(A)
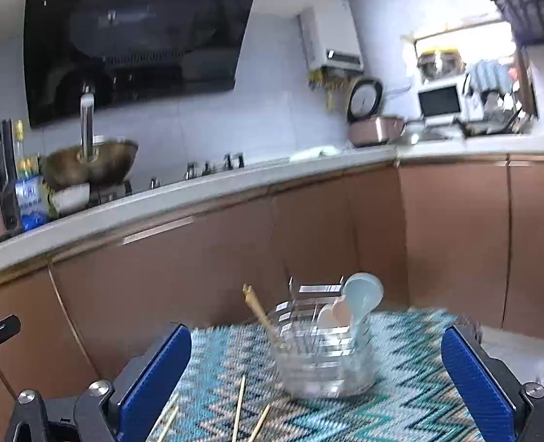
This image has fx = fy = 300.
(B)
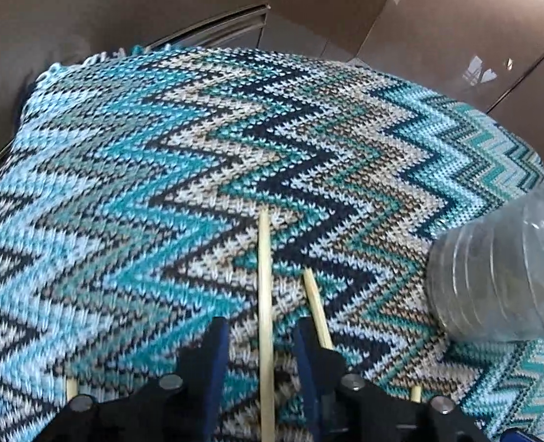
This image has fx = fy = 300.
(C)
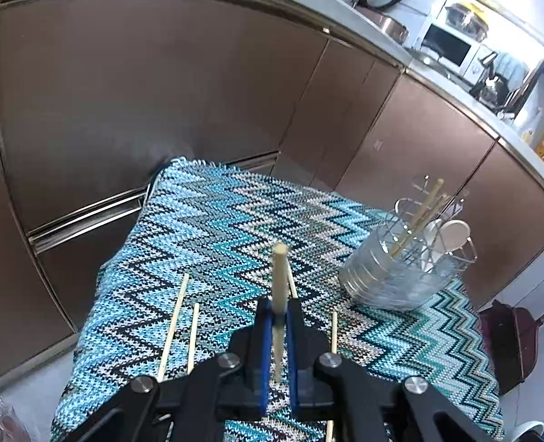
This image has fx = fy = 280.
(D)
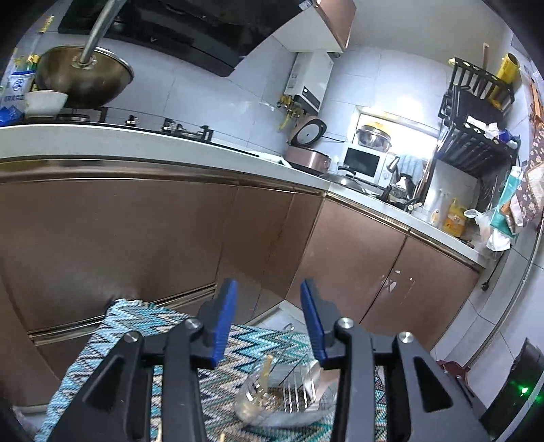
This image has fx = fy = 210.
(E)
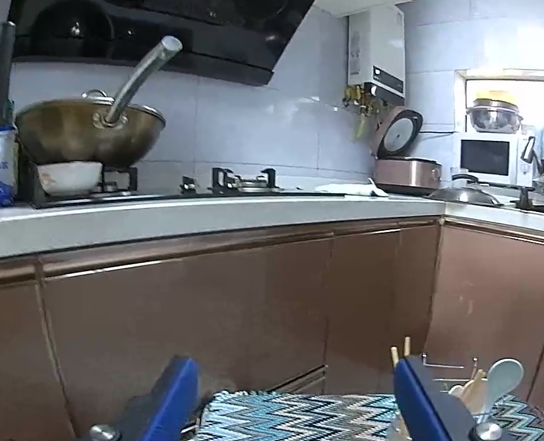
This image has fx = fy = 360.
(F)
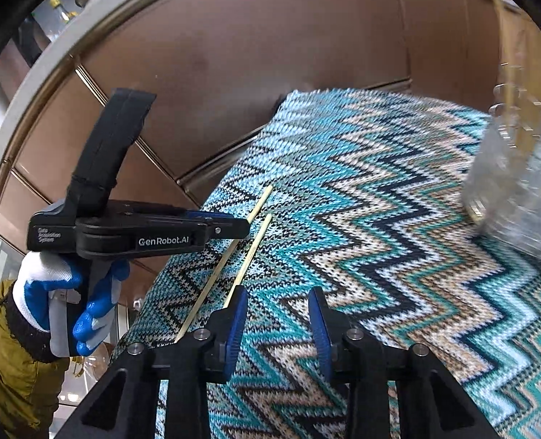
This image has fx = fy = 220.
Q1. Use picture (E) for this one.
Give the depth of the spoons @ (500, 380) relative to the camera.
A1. 347 mm.

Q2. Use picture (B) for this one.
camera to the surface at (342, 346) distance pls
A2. 140 mm.

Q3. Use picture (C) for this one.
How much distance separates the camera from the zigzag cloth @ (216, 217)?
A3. 374 mm.

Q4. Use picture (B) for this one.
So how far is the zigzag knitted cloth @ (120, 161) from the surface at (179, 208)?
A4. 47 mm.

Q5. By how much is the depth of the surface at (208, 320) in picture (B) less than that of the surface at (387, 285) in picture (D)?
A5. 720 mm.

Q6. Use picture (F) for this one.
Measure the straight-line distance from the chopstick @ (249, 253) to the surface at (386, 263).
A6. 119 mm.

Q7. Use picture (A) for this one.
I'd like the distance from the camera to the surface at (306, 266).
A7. 860 mm.

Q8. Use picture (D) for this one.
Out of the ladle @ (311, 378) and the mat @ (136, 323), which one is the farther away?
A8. The mat.

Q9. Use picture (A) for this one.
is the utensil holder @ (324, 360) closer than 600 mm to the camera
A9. Yes.

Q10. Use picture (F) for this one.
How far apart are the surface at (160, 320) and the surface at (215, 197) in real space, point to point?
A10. 157 mm.

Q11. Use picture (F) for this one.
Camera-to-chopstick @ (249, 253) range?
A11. 202 mm.

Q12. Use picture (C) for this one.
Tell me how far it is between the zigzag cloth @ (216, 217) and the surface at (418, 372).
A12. 346 mm.

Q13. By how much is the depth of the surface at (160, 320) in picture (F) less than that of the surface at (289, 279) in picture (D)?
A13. 921 mm.

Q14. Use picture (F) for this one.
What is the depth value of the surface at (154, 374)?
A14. 60 mm.

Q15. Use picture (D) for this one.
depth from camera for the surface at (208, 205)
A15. 462 mm.

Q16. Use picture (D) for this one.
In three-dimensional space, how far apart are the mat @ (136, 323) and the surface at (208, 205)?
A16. 305 mm.

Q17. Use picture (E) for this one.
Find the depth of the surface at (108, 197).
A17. 572 mm.

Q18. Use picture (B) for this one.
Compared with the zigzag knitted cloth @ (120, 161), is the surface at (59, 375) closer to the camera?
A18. Yes.

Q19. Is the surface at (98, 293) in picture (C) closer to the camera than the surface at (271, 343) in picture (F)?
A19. No.

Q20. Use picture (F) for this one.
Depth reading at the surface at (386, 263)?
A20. 154 mm.

